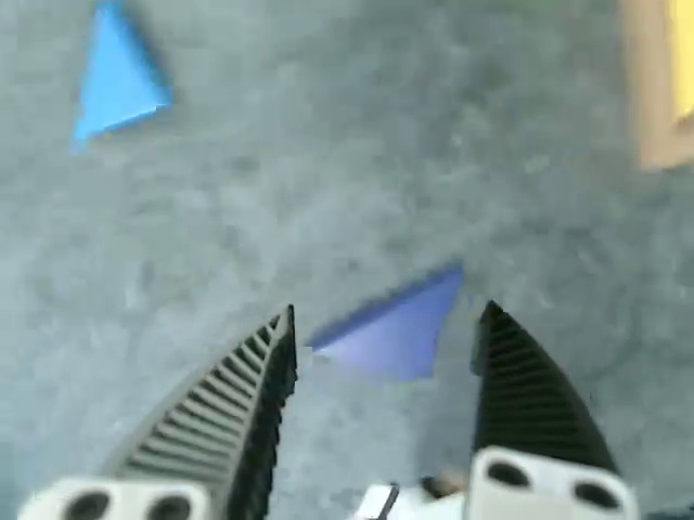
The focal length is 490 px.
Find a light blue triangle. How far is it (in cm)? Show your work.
Position in the image: (117, 79)
Edge pixels: (85, 71), (172, 86)
Size in the image = √((172 - 85)² + (86 - 71)²) = 88 px
Real size ≈ 2.8 cm
Distance = focal length · real size / size in the image = 490 · 2.8 / 88 = 15.6 cm
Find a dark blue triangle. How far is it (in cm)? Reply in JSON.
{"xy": [396, 330], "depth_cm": 19.0}
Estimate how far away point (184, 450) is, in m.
0.082
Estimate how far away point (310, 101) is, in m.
0.165
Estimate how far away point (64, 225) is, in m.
0.182
